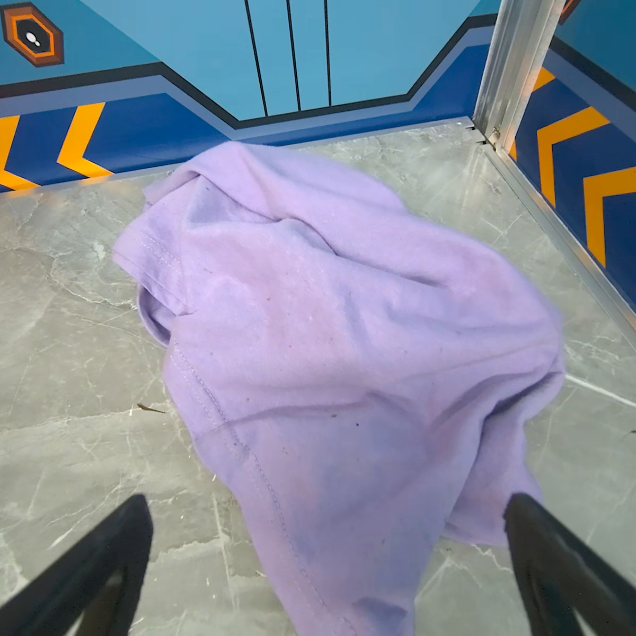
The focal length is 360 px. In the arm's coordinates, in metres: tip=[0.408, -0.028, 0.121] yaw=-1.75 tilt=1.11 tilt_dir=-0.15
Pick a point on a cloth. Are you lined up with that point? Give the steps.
Cloth: pixel (327, 330)
Where the gripper would land if lowered straight down: (334, 545)
Error right in the picture: about -0.002 m
Error up in the picture: about 0.088 m
Picture right, in the arm's axes = (cos(yaw), sin(yaw)) = (cos(-1.75), sin(-1.75)) = (-0.178, -0.984)
Picture up, in the arm's axes = (-sin(yaw), cos(yaw)) = (0.984, -0.178)
Move = error right * picture right + error up * picture up = -0.002 * (-0.178, -0.984) + 0.088 * (0.984, -0.178) = (0.087, -0.014) m
Goal = tip + move = (0.408, -0.028) + (0.087, -0.014) = (0.495, -0.042) m
Distance to move = sqrt(0.087^2 + (-0.014)^2) = 0.088 m
Lined up (within 0.02 m)? 0.088 >= 0.02, so no
